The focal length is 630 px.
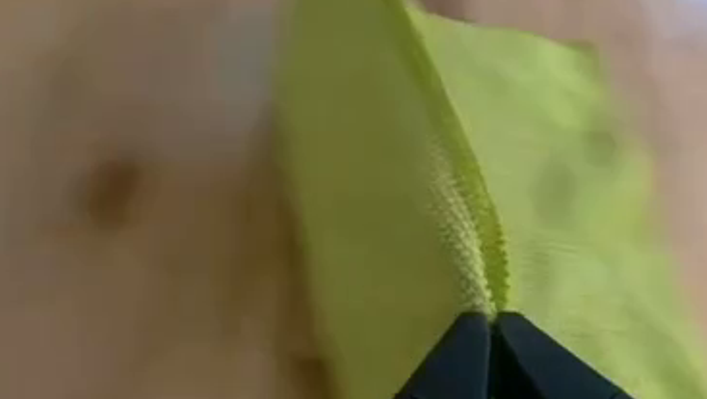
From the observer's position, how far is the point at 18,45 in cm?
27.2

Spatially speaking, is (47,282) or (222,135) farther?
(222,135)

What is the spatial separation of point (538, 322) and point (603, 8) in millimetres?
259

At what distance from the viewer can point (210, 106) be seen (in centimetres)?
27.6

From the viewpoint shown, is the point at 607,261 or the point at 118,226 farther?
the point at 607,261

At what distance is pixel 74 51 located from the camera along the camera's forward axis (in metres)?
0.278

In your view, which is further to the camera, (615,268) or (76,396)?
(615,268)

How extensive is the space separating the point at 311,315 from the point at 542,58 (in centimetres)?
21.2

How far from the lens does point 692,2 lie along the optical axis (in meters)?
0.446

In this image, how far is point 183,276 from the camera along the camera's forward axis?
0.742 ft

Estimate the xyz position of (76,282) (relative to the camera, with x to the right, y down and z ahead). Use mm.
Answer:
(-90, 28, 217)

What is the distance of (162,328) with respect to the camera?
8.39 inches

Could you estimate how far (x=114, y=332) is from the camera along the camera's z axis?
8.25 inches

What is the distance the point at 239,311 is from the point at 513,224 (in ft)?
0.399

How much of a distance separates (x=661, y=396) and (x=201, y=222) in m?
0.194

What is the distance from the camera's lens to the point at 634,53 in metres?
0.384

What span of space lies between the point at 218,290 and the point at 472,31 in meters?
0.207

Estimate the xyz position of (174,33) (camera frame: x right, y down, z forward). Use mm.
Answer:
(-79, -74, 297)

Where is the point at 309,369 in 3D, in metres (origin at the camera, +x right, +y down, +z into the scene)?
(-0.015, 0.058, 0.215)

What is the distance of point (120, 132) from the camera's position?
258 millimetres

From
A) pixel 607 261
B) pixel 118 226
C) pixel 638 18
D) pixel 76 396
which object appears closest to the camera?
pixel 76 396

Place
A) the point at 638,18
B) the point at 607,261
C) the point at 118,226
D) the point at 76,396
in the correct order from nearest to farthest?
the point at 76,396 < the point at 118,226 < the point at 607,261 < the point at 638,18

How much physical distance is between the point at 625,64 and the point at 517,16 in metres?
0.073
